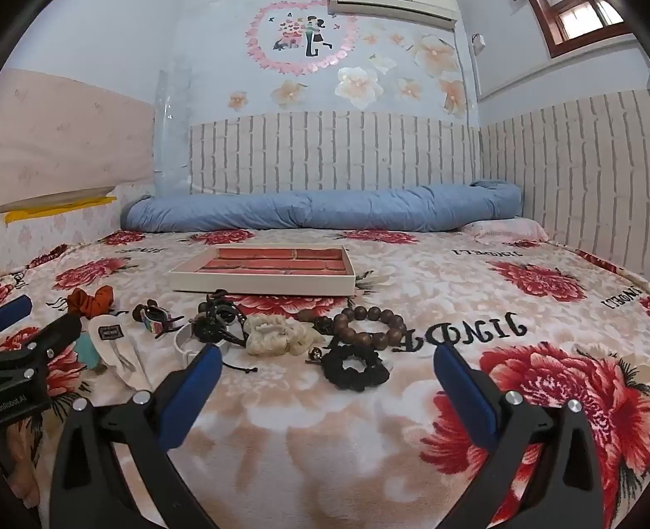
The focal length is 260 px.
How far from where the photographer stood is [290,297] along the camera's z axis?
417 millimetres

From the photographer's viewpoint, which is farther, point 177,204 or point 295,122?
point 295,122

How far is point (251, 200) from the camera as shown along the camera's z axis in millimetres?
1061

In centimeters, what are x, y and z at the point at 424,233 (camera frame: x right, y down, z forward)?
(41.1, -13.0, 99.8)

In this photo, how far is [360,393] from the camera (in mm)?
198

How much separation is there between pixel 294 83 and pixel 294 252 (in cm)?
120.6

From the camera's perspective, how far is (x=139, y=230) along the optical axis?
1052 millimetres

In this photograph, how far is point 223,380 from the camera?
0.203 m

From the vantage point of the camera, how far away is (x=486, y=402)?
62mm

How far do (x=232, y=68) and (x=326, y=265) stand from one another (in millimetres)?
1507

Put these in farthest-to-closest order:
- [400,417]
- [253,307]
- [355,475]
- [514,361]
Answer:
[253,307]
[514,361]
[400,417]
[355,475]

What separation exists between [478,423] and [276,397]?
16.4 cm

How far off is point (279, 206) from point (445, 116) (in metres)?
1.171

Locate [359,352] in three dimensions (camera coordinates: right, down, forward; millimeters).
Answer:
(34, 88, 245)

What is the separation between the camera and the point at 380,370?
20.8cm

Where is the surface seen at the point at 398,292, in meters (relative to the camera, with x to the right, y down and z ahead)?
(0.127, 0.047, 0.428)

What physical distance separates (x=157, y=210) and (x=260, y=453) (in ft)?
4.116

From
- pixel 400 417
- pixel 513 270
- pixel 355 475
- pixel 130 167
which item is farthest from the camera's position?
pixel 130 167

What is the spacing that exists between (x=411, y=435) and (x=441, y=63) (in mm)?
1876

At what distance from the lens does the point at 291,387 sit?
20.0 centimetres

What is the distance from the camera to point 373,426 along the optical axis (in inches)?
6.30

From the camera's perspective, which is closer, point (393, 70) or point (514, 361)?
point (514, 361)

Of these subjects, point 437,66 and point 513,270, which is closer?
point 513,270
